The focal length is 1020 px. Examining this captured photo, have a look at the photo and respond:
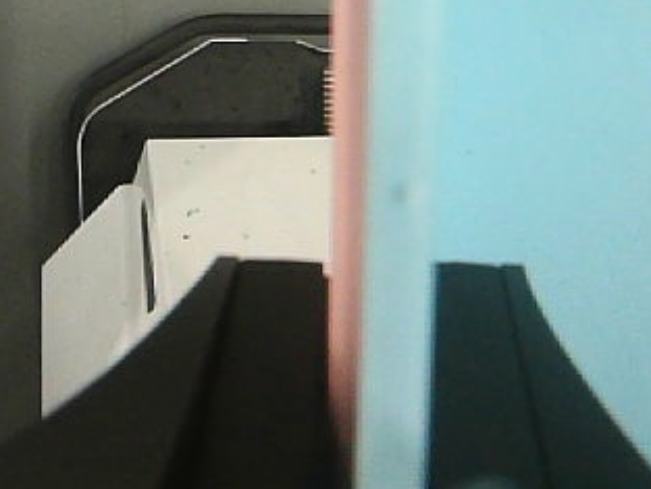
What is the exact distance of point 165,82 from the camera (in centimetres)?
113.1

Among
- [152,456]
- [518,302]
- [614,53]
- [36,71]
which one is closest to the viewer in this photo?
[152,456]

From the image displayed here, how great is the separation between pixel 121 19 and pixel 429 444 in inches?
39.21

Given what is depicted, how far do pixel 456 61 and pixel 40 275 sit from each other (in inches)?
44.18

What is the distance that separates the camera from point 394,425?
0.285 ft

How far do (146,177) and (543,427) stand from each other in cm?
91.1

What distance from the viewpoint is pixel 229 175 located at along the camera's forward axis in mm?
978

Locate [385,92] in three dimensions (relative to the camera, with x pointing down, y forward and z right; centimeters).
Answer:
(-1.3, 8.5, 0.5)

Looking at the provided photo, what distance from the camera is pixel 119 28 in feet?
3.42

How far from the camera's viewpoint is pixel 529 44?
0.19 m

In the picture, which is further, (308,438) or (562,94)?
(562,94)

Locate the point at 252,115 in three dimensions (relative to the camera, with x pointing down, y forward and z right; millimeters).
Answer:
(-145, 1148, -82)

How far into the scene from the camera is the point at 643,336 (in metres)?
0.20

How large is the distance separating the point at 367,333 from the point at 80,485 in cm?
2.5

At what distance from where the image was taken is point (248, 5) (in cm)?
114.8

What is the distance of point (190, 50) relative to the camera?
1133mm

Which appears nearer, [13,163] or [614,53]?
[614,53]

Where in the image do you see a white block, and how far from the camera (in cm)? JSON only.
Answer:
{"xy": [231, 209], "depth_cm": 95.5}
